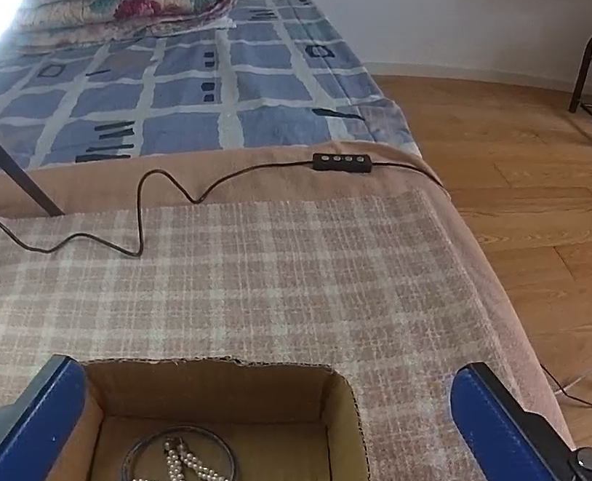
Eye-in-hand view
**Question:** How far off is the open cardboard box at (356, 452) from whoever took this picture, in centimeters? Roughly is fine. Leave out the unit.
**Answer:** 22

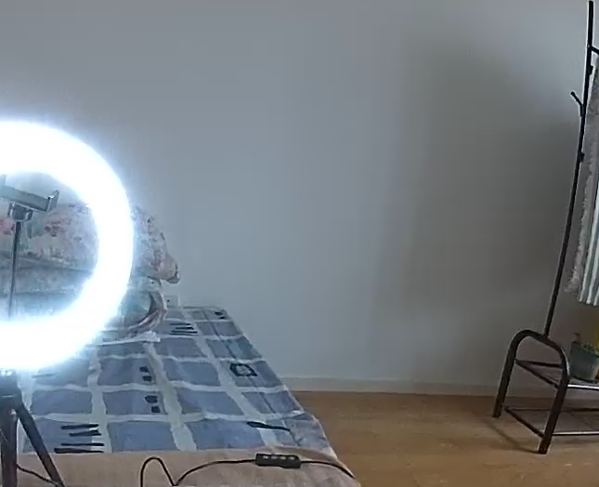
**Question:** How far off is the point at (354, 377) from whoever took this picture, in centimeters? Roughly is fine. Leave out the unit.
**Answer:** 216

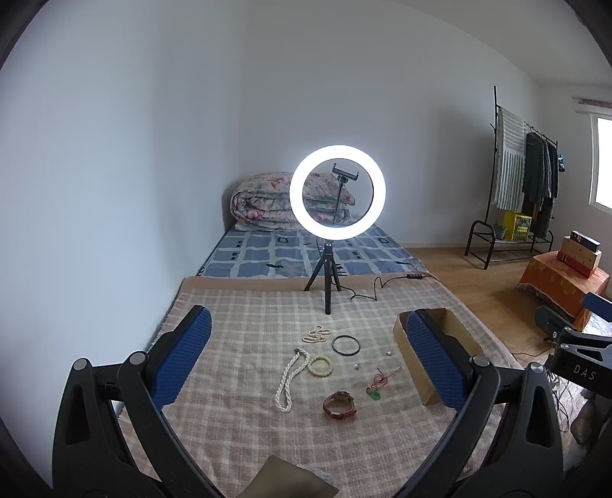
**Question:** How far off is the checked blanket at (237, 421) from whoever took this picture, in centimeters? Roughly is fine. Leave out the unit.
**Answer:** 32

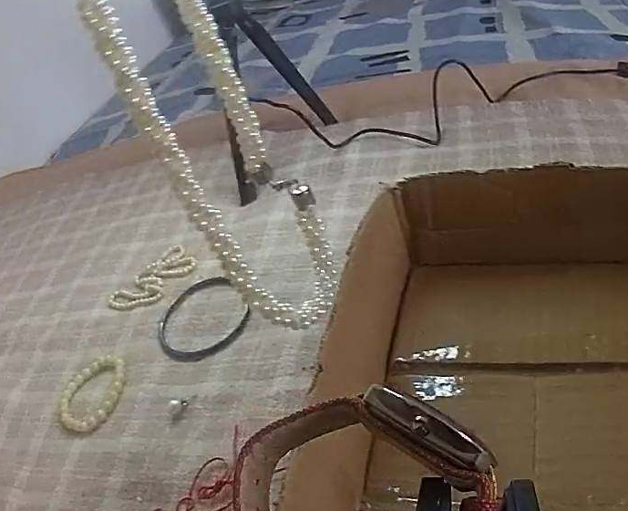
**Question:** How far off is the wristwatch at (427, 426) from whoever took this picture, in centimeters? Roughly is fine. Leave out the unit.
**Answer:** 11

